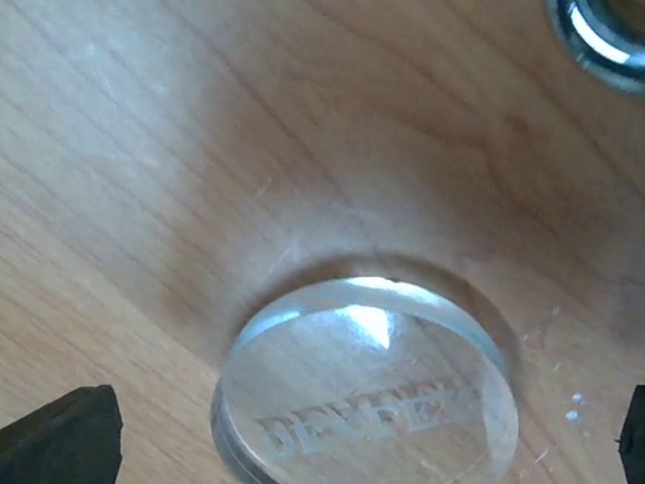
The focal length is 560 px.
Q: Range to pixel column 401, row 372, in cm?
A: 11.6 centimeters
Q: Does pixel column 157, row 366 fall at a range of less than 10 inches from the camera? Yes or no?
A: yes
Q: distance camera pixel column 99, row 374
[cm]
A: 12.6 centimeters
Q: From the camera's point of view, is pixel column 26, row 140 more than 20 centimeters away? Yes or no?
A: no
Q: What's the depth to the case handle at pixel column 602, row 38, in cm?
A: 7.5 centimeters
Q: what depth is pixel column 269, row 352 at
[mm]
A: 116 millimeters
